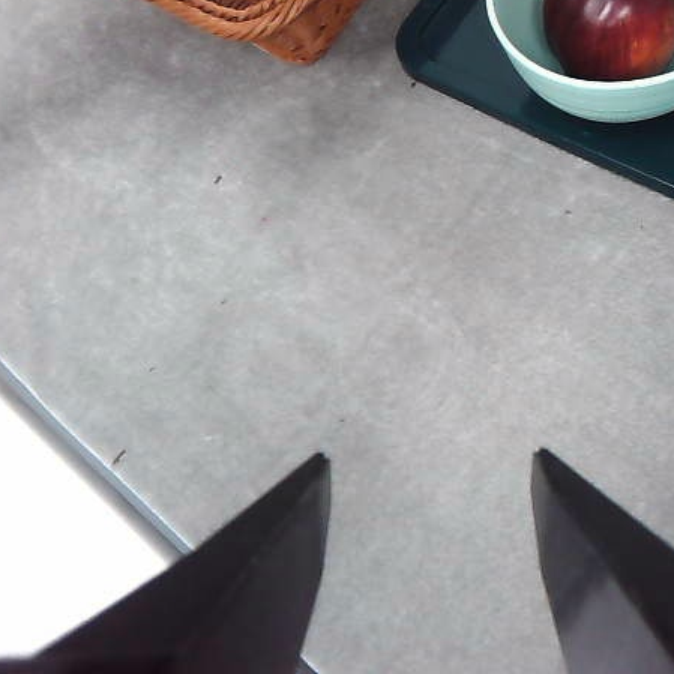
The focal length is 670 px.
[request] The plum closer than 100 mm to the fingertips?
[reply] no
